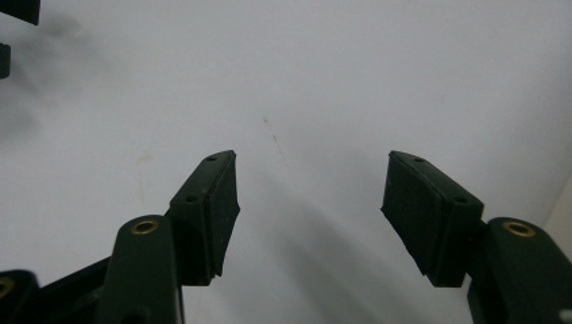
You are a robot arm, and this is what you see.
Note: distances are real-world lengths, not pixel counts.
Query: Let me check the distance from the point at [382, 56] to the point at [76, 219]. No need to be exact. Say it as you would aloud.
Result: twenty centimetres
Query: Estimate the camera's range to the point at [435, 257]. No need to be exact. Say it as you would aloud.
Result: eight centimetres
Query: If I drew a straight line from the point at [124, 43] to the point at [435, 257], how long would it be? No need to be exact. Say it as you would aloud.
Result: twenty-four centimetres
Query: Where along the depth axis is the point at [76, 219], counting from the camera? No need to be exact. Say it as you would aloud.
Result: fifteen centimetres
